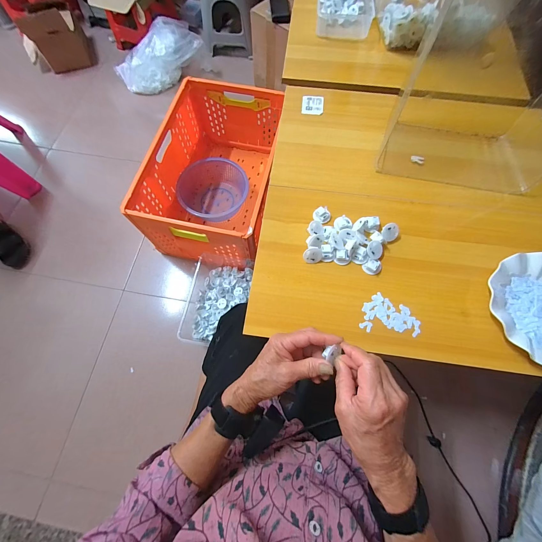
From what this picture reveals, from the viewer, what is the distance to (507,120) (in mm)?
526

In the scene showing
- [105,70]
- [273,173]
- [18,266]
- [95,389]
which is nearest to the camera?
[273,173]

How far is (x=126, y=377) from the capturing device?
0.86m

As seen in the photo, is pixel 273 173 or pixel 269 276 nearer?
pixel 269 276

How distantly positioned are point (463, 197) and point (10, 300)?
1524 mm

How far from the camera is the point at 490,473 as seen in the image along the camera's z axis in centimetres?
76.3

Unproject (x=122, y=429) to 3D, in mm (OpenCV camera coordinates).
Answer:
(-480, 511, 806)

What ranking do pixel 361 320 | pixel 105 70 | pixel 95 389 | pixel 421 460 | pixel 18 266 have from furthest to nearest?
1. pixel 105 70
2. pixel 18 266
3. pixel 95 389
4. pixel 421 460
5. pixel 361 320

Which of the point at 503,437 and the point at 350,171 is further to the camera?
the point at 503,437

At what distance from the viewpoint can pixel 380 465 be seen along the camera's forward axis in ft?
0.85

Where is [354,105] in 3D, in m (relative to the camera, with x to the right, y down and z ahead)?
(0.196, -0.388, 0.583)

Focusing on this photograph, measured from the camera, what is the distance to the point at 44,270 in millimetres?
1008

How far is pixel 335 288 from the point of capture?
436mm

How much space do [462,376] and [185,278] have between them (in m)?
1.06

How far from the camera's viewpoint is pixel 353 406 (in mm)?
280

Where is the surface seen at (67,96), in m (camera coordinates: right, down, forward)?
(-1.113, -0.957, 1.366)

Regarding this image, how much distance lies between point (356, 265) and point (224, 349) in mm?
350

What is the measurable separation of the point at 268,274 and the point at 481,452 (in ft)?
3.07

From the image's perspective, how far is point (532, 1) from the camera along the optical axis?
2.356ft

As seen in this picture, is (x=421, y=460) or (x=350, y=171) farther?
(x=421, y=460)

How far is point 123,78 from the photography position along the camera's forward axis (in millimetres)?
1237

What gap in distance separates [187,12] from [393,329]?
2038 millimetres

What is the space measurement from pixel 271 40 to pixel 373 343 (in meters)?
1.30
